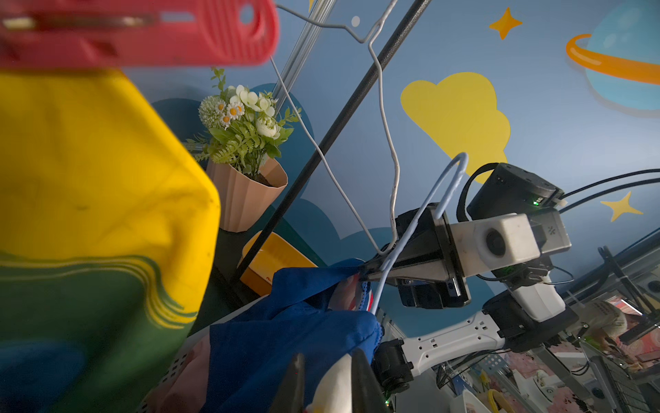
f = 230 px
Input: Which one is closer to the lens, the surface at (407, 285) or the surface at (176, 237), in this image?
Output: the surface at (176, 237)
Input: In this picture, how far from the camera is the surface at (521, 13)?
Output: 50.5 cm
Input: Which lies at a shorter distance from the camera: the surface at (585, 178) or the surface at (306, 230)?
Output: the surface at (585, 178)
Input: From where this photo was taken, how far away is the surface at (322, 198)?
Output: 80.3 cm
Input: quick q: the surface at (498, 127) under 100 cm from the cam? True or false?
Output: true
Input: Work out how far the surface at (176, 237) is from the surface at (407, 285).
Output: 21.8 cm
